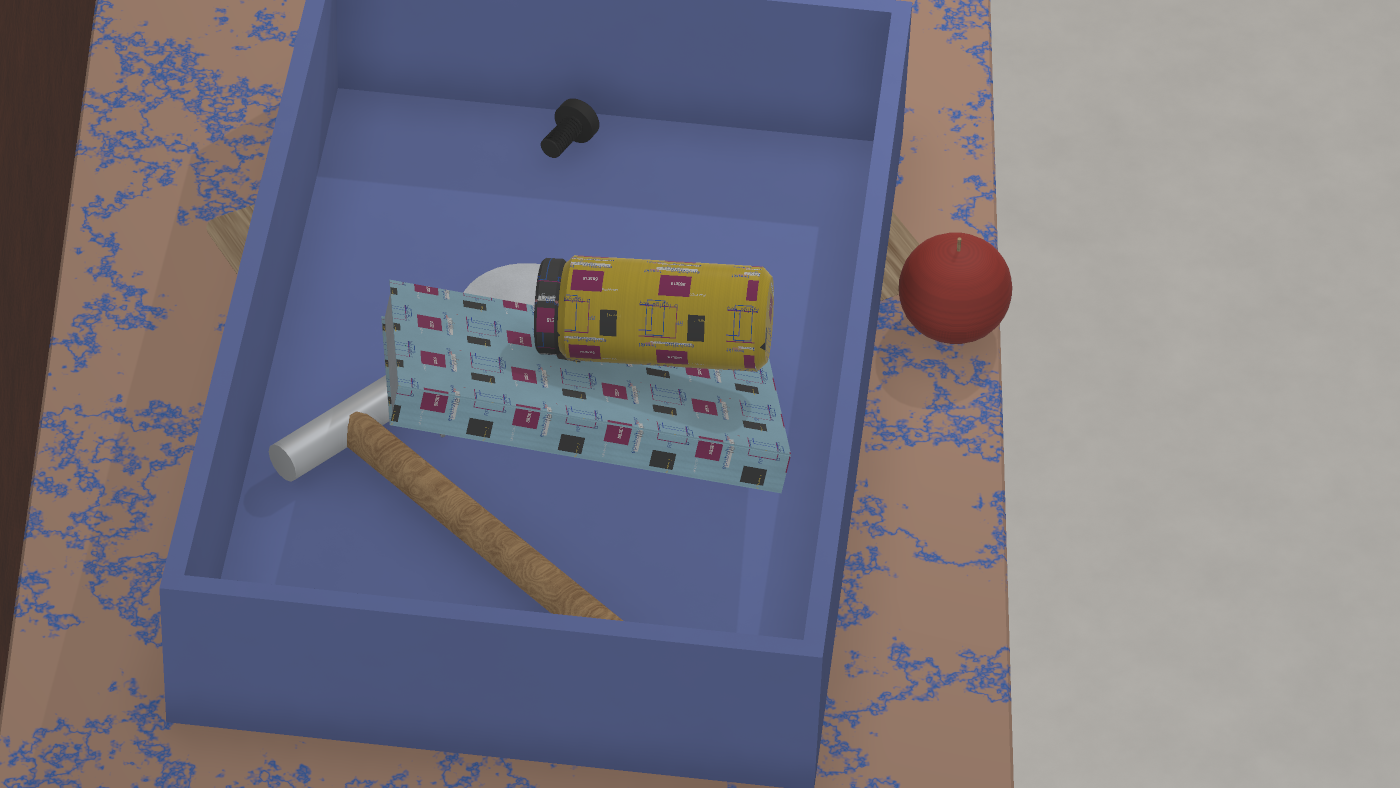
The bolt at (570, 127) lies at a distance from the jar at (654, 312) of about 0.33 meters.
The book at (571, 403) has a depth from the camera of 3.67 meters.
The distance between the lens and the jar at (654, 312) is 3.68 meters.
The range from the camera to the point at (871, 168) is 3.82 meters.
As for the point at (1333, 244) and the bolt at (570, 127), the farther away is the point at (1333, 244).
From the lens, the point at (674, 665) is about 3.53 meters away.
The depth of the point at (296, 58) is 3.87 meters.
